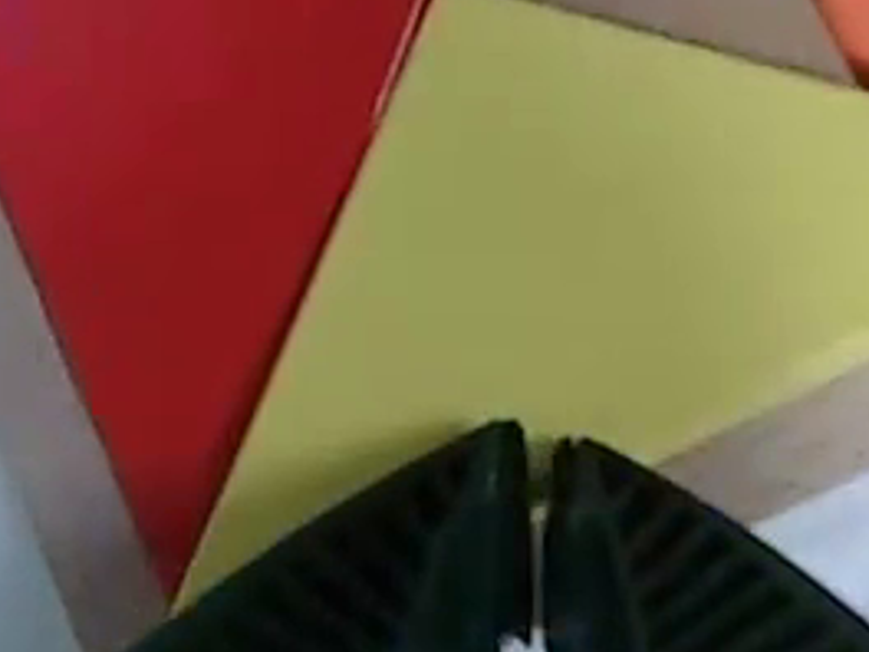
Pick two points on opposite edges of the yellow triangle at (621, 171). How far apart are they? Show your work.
True size ≈ 4.2 cm
Endpoints: (576, 14), (700, 441)
Size in the image = √((700 - 576)² + (441 - 14)²) = 445 px
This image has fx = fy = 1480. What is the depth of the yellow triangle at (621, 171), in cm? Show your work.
Depth = focal length × true size / size in the image = 1480 × 4.2 / 445 = 14.0 cm
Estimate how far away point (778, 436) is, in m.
0.136
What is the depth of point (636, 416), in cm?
13.6
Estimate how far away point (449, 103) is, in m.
0.142
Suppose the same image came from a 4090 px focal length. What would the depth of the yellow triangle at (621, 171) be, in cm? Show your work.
Depth = focal length × true size / size in the image = 4090 × 4.2 / 445 = 38.6 cm
